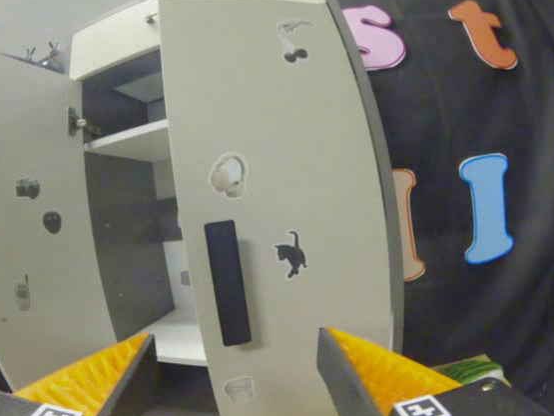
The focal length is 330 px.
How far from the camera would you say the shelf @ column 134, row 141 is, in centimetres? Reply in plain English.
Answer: From the lens, the shelf @ column 134, row 141 is about 53.1 centimetres away.
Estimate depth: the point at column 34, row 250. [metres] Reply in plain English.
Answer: Relative to the camera, the point at column 34, row 250 sits at a depth of 0.367 metres.
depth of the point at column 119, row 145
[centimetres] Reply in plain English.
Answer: The estimated depth of the point at column 119, row 145 from the camera is 53.6 centimetres.
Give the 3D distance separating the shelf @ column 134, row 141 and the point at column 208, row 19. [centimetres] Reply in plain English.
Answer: Measured point to point, the shelf @ column 134, row 141 and the point at column 208, row 19 are 30.1 centimetres apart.
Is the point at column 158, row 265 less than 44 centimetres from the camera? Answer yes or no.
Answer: no
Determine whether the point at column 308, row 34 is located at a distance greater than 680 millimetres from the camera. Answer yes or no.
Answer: no
